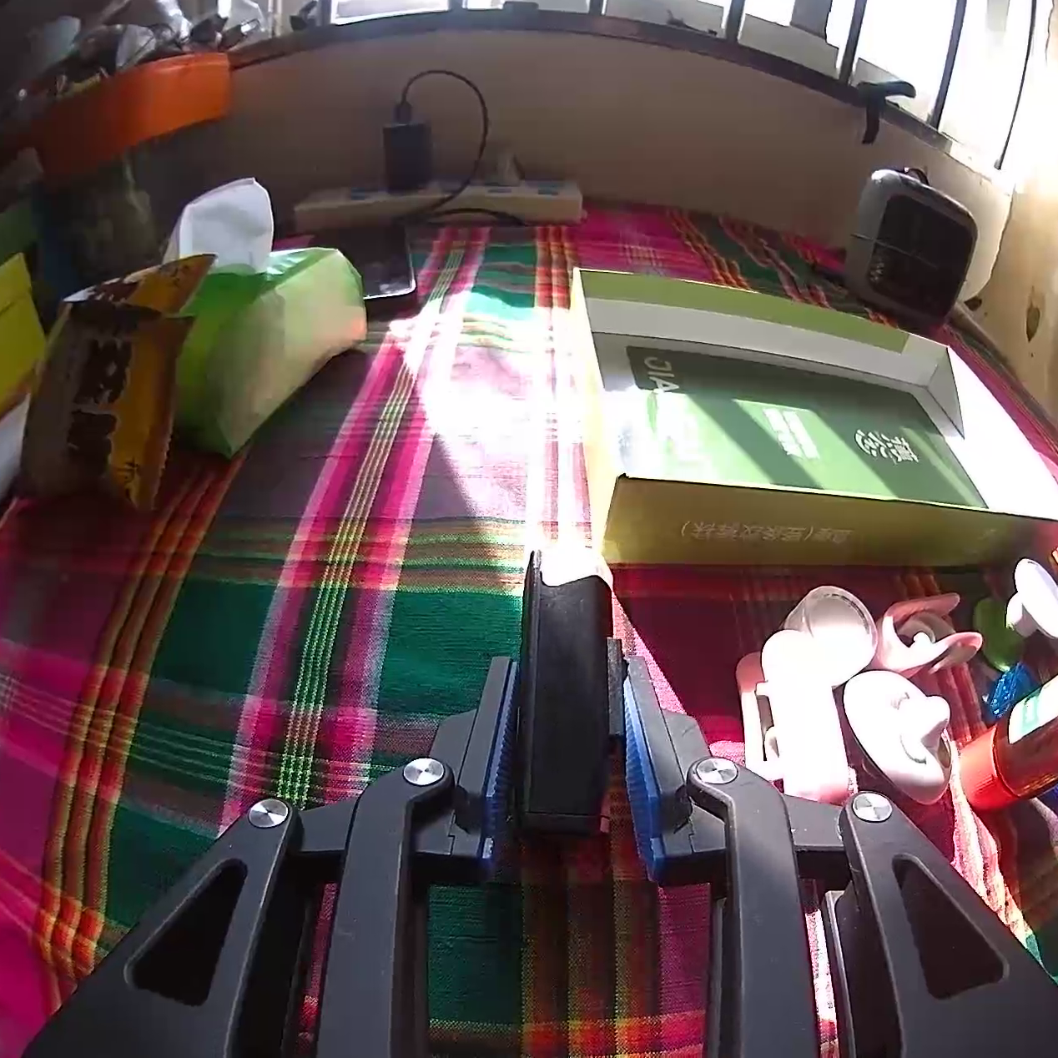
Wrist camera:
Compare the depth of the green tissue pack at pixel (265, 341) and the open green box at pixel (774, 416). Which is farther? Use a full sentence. Of the pair the green tissue pack at pixel (265, 341) and the open green box at pixel (774, 416), the one farther out is the open green box.
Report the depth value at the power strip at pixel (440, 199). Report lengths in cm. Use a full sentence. The power strip at pixel (440, 199) lies at roughly 35.3 cm from the camera.
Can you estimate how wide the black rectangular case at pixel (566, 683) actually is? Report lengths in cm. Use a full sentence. The span of the black rectangular case at pixel (566, 683) from edge to edge is 1.9 cm.
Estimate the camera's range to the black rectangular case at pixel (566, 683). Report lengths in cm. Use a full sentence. From the viewpoint of this photo, the black rectangular case at pixel (566, 683) is 10.3 cm away.
